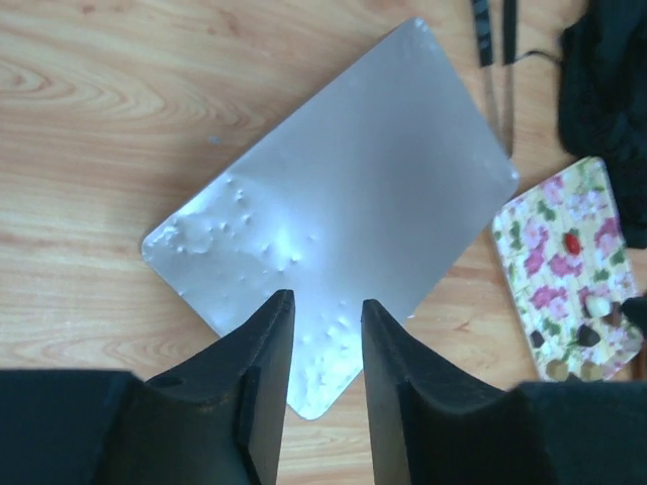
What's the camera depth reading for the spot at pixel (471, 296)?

51.1 cm

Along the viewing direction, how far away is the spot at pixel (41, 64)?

33.4 cm

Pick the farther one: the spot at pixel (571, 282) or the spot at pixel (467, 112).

the spot at pixel (571, 282)

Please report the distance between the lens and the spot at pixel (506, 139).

52.8 cm

